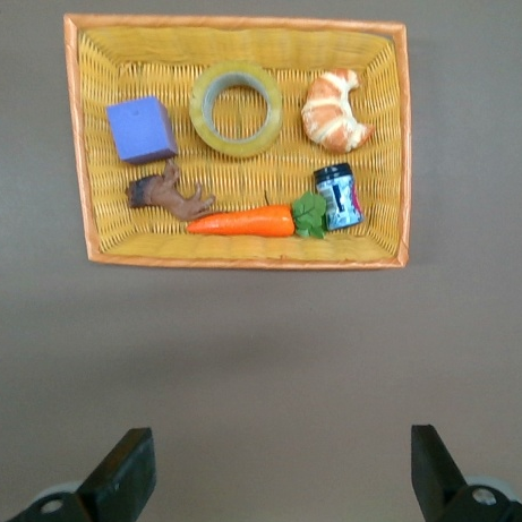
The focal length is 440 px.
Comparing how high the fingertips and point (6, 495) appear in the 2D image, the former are higher.
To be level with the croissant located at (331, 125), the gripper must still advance 39.6 cm.
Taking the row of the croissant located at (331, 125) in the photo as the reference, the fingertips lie below it.
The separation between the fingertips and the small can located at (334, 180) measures 42.2 cm.
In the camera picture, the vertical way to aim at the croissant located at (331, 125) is up.
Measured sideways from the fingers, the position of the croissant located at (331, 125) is 3.7 cm to the right.
